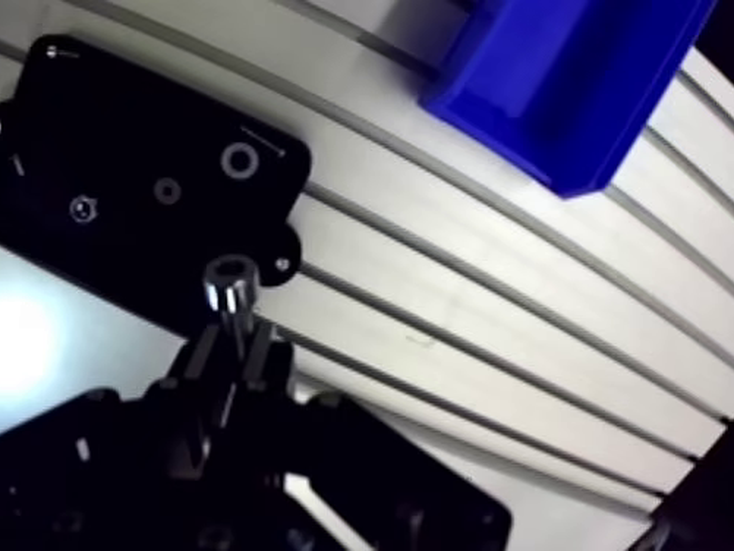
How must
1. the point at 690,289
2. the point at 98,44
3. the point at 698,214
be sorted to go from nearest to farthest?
the point at 98,44
the point at 698,214
the point at 690,289

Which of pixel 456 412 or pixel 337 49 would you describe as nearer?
pixel 337 49

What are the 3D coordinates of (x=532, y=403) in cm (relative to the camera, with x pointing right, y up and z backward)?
(13.2, -10.1, -42.5)

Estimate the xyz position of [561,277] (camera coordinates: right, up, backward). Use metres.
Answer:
(0.139, -0.001, -0.385)

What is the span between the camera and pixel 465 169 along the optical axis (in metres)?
0.352

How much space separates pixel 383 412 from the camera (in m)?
0.419

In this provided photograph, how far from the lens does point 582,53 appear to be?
1.060 ft

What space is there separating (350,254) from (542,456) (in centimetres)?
24.7

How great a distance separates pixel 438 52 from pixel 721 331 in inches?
13.01

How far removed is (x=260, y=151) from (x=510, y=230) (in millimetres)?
171

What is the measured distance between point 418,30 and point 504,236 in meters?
0.147

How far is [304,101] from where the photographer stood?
337 mm

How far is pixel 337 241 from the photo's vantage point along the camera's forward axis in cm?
36.6

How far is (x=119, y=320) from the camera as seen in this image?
0.368 m

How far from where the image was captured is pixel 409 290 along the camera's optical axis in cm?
38.2

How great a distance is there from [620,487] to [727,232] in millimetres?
258

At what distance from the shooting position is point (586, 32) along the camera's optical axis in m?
0.319

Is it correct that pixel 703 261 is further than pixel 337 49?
Yes

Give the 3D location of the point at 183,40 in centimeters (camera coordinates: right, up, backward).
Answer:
(-11.2, 14.7, -31.4)

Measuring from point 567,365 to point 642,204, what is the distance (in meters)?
0.136

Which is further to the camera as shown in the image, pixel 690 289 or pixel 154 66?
pixel 690 289

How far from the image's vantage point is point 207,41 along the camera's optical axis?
311 millimetres

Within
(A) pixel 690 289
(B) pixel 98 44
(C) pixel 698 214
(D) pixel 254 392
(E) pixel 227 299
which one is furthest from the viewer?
(A) pixel 690 289
